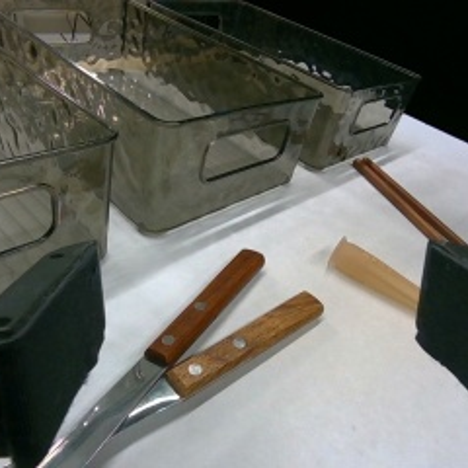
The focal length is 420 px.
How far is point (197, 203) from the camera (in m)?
0.273
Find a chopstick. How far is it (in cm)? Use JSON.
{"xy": [412, 209], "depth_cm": 35.4}
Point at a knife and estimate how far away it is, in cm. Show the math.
Location: (209, 365)
Edges: (206, 349), (223, 377)
Apparent size = √((223 - 206)² + (377 - 349)²) = 33 px
Actual size ≈ 1.4 cm
Depth = focal length × actual size / apparent size = 420 × 1.4 / 33 = 17.8 cm
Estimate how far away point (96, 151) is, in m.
0.189
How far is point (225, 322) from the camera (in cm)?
22.0
